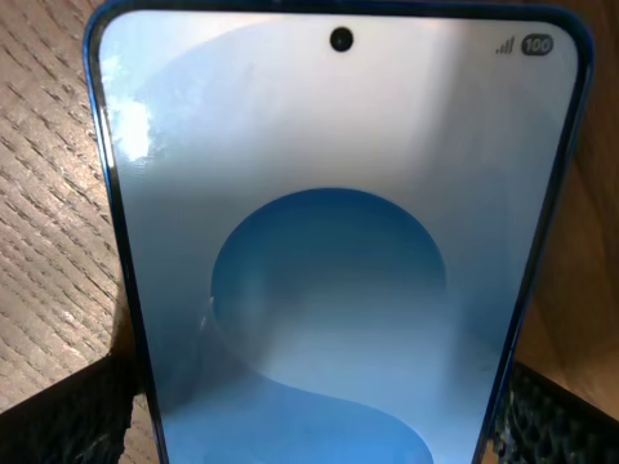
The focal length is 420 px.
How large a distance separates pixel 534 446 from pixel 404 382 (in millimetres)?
27

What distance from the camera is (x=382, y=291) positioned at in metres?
0.080

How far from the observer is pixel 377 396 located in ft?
0.295

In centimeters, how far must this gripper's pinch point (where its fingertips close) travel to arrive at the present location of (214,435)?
2.5

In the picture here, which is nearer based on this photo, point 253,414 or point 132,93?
point 132,93

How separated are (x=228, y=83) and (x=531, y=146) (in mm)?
51

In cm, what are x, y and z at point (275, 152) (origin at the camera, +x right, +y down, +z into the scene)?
(-0.6, -1.3, 7.0)

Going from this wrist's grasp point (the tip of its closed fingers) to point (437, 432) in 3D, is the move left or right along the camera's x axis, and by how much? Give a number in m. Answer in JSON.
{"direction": "right", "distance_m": 0.029}

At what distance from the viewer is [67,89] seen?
6.9 cm

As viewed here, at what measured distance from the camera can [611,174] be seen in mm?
79

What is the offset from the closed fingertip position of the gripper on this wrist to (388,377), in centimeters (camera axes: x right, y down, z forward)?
(1.7, -0.3, -0.7)

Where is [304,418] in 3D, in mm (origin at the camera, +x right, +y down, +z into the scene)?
(-1, 41, 92)

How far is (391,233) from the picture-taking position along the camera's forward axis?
0.248 ft

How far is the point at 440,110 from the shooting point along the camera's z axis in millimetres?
68

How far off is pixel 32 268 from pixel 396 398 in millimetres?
80

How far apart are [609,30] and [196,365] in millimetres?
97

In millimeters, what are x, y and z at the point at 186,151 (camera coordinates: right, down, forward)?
(-21, -13, 70)

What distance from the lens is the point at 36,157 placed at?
0.074 metres

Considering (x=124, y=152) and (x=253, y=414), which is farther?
(x=253, y=414)

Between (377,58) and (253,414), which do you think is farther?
(253,414)

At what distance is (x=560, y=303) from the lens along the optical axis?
0.091 m

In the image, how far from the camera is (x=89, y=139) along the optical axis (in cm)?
7.3

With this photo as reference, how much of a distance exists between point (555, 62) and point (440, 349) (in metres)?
0.056
